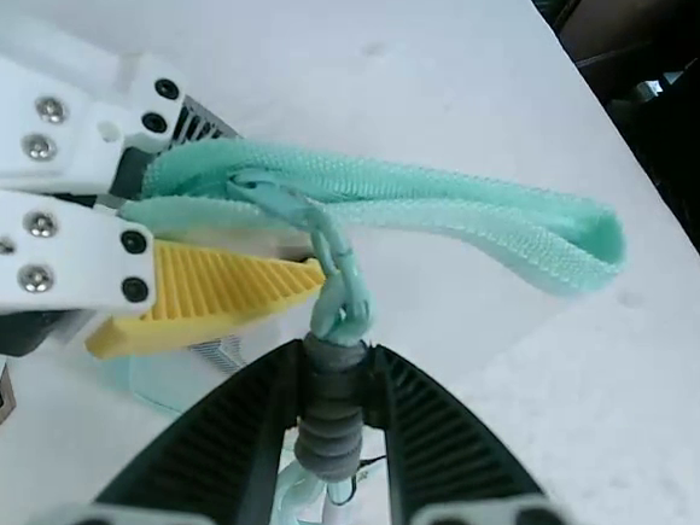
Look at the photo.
depth at the grey toggle at pixel (333, 403) (metres): 0.126
closer one (the point at (260, 76), the point at (649, 12)): point at (260, 76)
sensor-to-point at (328, 436) distance (metres): 0.130
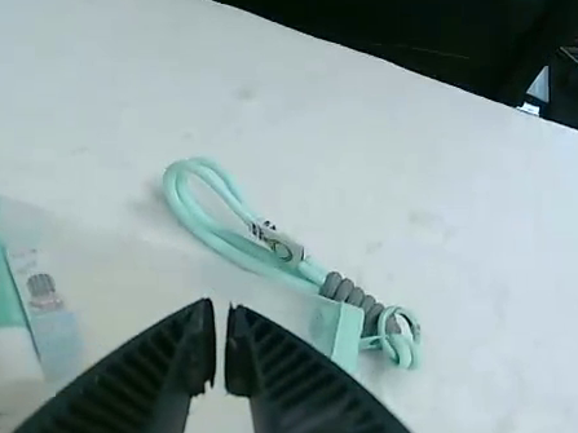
depth at the point at (279, 339) (metres): 0.121
closer one (the point at (345, 384), the point at (429, 300)): point at (345, 384)
sensor-to-point at (56, 140) distance (metres): 0.306
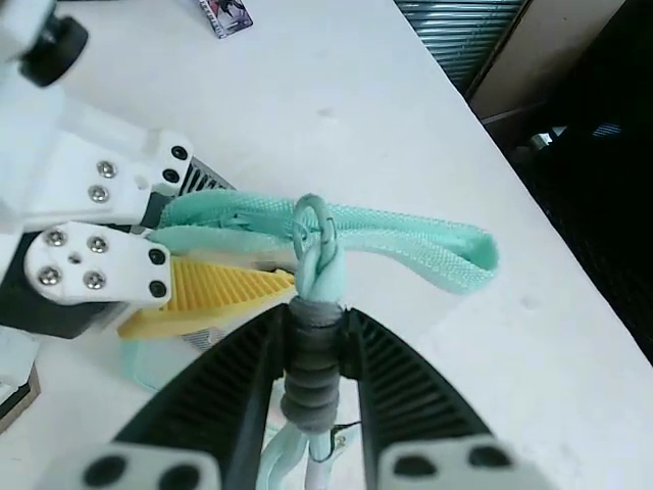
depth at the point at (374, 195) (metres): 0.461
closer one (the pouch at pixel (408, 240), the point at (79, 322)): point at (79, 322)
sensor-to-point at (119, 189) distance (metres): 0.144
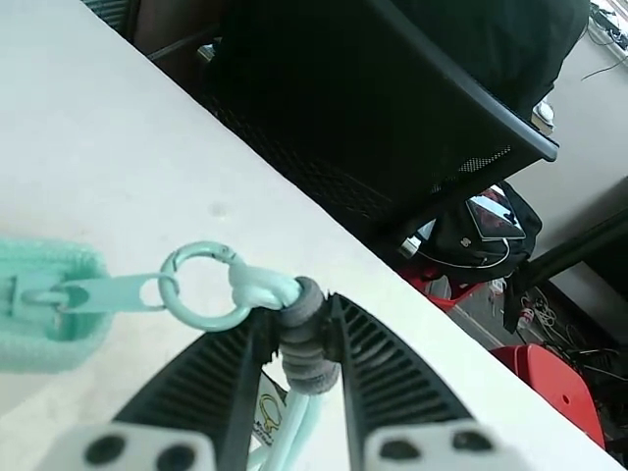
depth at the point at (610, 73) (metres): 1.544
closer one (the point at (55, 398), the point at (152, 201)): point at (55, 398)
sensor-to-point at (101, 146) distance (metres): 0.383
